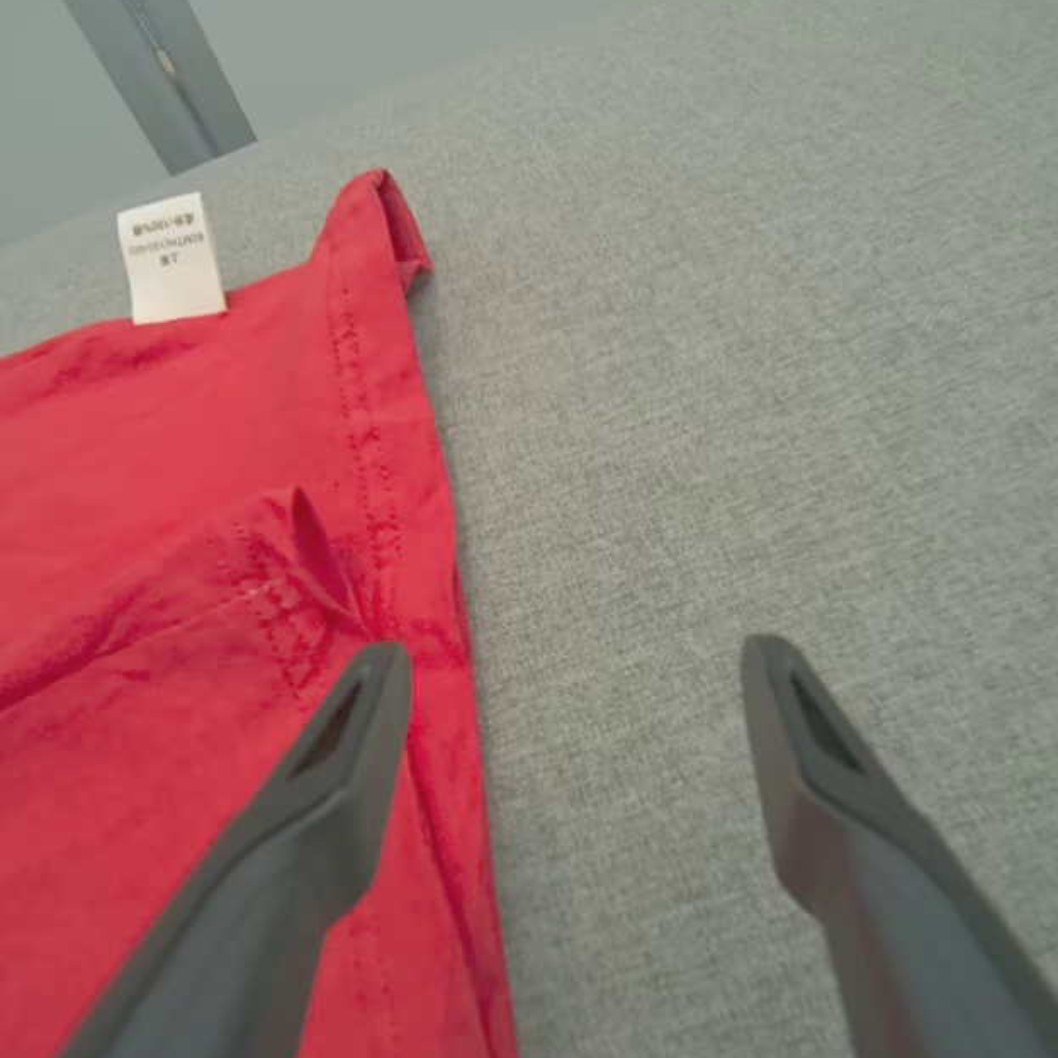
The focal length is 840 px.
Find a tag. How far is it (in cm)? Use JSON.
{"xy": [170, 255], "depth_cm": 22.7}
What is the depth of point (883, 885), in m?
0.071
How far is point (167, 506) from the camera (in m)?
0.188
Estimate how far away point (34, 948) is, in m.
0.133
